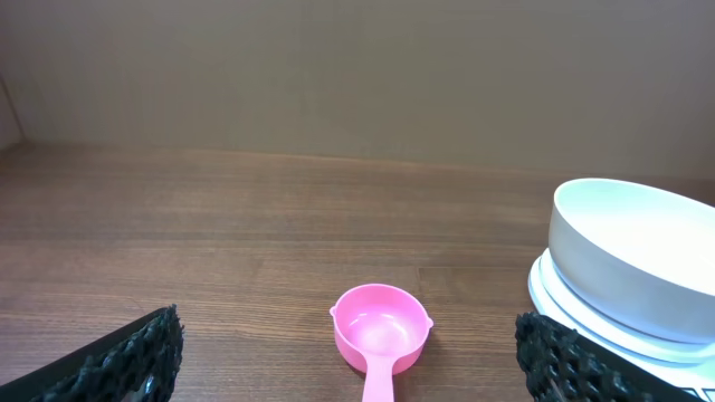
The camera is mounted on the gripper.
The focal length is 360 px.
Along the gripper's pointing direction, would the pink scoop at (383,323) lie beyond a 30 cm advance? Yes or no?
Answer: No
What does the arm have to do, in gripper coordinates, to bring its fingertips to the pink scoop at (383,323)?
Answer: Right 2.2 cm / down 15.5 cm / forward 16.0 cm
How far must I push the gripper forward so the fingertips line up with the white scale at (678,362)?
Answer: About 11.7 cm
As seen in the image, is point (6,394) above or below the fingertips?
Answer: Below
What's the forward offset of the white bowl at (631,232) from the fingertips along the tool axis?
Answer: About 23.7 cm
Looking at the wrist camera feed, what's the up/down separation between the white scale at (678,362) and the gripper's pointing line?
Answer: Down 15.2 cm
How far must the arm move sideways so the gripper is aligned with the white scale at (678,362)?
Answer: Right 23.8 cm
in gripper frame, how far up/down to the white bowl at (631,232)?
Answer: Down 11.2 cm
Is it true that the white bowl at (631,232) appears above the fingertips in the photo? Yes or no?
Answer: Yes
